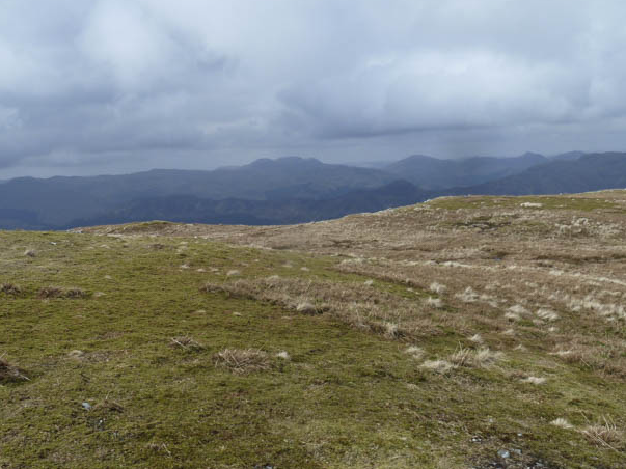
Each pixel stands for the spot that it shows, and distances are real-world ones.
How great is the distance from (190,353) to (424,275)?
22493mm

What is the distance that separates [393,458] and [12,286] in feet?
50.2

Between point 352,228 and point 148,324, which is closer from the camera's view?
point 148,324

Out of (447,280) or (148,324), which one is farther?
(447,280)

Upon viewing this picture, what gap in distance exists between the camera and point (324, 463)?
300 inches

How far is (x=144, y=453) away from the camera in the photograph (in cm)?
708

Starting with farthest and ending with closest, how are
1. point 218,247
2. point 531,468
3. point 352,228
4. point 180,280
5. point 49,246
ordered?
point 352,228 → point 218,247 → point 49,246 → point 180,280 → point 531,468

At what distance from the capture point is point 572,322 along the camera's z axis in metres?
23.0

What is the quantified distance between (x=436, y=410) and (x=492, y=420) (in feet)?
4.19

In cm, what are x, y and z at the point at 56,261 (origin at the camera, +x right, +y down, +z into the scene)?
(-1432, 157, 2097)

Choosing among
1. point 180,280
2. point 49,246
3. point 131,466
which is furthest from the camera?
point 49,246

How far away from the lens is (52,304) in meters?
14.1

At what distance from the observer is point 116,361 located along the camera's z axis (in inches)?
413

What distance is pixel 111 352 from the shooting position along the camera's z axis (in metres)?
11.0

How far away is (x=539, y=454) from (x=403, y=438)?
9.26 feet

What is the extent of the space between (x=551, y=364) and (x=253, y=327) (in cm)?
1116

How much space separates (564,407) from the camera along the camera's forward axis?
468 inches

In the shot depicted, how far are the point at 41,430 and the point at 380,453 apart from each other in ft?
21.6

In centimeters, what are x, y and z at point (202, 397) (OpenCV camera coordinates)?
(-263, 386, 932)

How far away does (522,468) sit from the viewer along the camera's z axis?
27.6ft

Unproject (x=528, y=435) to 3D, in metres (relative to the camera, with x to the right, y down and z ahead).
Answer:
(4.87, 4.60, 9.88)

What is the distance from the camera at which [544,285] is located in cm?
3073

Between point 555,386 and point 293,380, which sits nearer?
point 293,380
